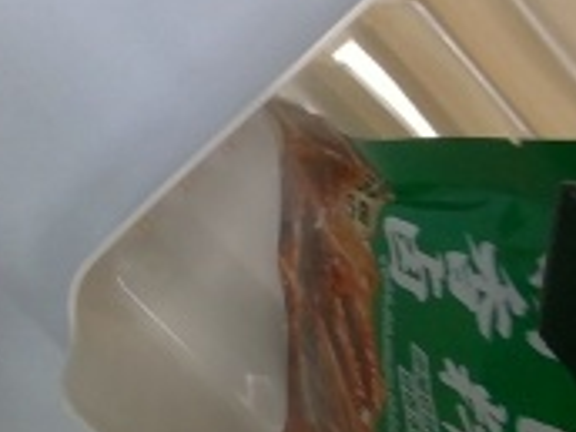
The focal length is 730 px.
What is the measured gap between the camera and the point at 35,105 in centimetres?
28.7

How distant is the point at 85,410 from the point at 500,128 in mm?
188

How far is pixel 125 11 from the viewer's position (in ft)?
0.932

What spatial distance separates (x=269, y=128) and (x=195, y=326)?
0.299ft

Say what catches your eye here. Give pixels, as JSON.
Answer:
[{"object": "bag", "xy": [480, 329]}, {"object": "tub", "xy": [530, 11]}]

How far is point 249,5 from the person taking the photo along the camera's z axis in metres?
0.291

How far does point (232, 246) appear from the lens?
0.310 metres

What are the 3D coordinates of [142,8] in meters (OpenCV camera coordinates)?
(-0.059, -0.084, 0.285)

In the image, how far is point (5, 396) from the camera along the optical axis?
315 millimetres

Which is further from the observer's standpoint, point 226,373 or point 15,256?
point 226,373

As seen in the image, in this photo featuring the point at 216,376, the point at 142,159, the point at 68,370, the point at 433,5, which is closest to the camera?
the point at 68,370

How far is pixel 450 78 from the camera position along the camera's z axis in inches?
11.43

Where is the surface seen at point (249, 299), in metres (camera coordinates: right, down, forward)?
(-0.017, 0.036, 0.316)

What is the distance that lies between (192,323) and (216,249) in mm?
34

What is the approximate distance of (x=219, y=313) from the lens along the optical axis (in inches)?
12.44

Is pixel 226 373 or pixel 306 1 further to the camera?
pixel 226 373

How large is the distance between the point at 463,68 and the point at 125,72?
0.133 metres

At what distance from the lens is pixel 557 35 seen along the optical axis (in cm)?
30.0
